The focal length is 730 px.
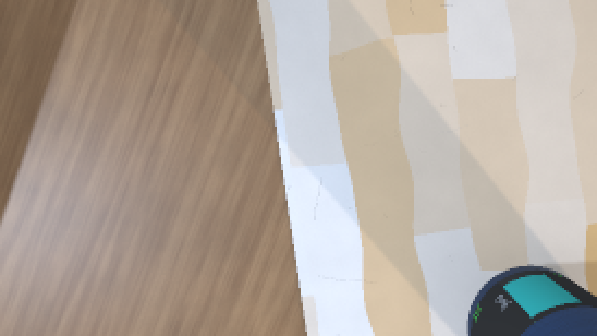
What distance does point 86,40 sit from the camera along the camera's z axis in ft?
1.319

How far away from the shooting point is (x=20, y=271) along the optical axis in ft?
1.343

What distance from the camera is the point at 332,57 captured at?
38.8cm

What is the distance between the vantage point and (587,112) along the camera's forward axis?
375mm

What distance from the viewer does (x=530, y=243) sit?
38.0cm

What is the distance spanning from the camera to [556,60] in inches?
14.81

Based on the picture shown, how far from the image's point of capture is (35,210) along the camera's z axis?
407 mm
